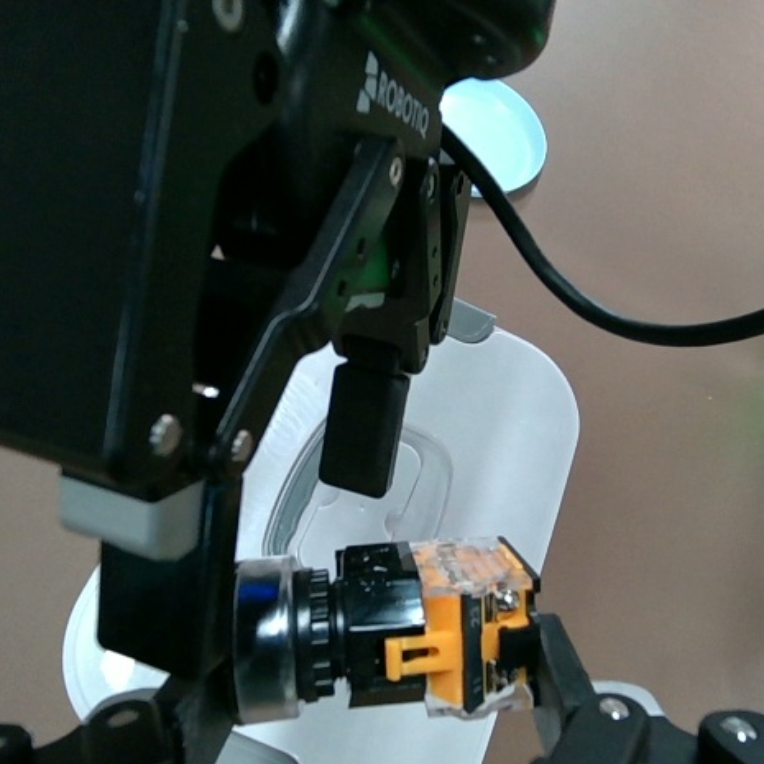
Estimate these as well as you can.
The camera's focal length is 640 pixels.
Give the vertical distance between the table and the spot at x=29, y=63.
0.477 metres.
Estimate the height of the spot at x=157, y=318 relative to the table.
0.463 metres.
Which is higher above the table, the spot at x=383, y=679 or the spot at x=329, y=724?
The spot at x=383, y=679.
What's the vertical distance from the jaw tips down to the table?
0.372 metres.
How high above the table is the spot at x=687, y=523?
0.000 metres.
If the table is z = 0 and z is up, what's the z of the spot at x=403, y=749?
0.160 metres.
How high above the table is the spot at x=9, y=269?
0.462 metres.
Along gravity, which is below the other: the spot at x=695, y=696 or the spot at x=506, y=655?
The spot at x=695, y=696.
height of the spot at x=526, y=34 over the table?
0.461 metres.
